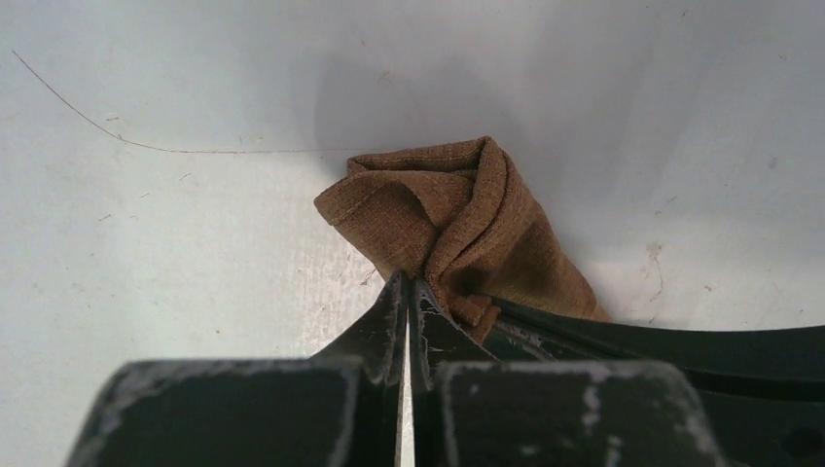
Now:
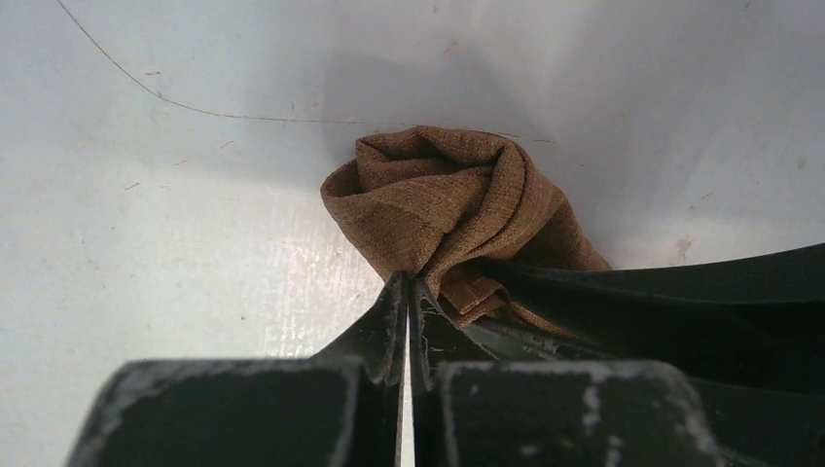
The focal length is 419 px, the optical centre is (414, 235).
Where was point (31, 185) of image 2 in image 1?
[17, 220]
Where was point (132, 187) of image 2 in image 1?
[105, 218]
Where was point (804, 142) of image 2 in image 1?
[771, 142]
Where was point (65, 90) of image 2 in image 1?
[38, 138]
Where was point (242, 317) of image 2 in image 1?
[217, 331]
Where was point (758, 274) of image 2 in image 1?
moved
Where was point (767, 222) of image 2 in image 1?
[744, 223]
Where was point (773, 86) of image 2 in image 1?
[728, 88]
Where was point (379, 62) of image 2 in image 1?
[317, 95]
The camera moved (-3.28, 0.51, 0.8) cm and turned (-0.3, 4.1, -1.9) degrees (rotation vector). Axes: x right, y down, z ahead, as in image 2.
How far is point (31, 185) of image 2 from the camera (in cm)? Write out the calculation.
Same point in image 1: (17, 220)
Lens distortion: small
Without the rotation = (17, 220) rotated by (0.3, -4.1, 1.9) degrees = (-43, 202)
Parallax in x = -43 − 31 = -74 px
Pixels from centre = -43 − 414 = -457 px
Depth = (focal length × move right − pixels from centre × move ahead) ÷ parallax = (419 × (-3.28) − (-457) × 0.8) ÷ (-74) = (-1374.32 − (-365.6)) ÷ (-74) = -1008.72 ÷ (-74) = 13.6 cm
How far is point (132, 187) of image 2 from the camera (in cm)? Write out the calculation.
Same point in image 1: (105, 218)
Lens distortion: small
Without the rotation = (105, 218) rotated by (0.3, -4.1, 1.9) degrees = (57, 203)
Parallax in x = 57 − 132 = -75 px
Pixels from centre = 57 − 414 = -357 px
Depth = (focal length × move right − pixels from centre × move ahead) ÷ parallax = (419 × (-3.28) − (-357) × 0.8) ÷ (-75) = (-1374.32 − (-285.6)) ÷ (-75) = -1088.72 ÷ (-75) = 14.5 cm
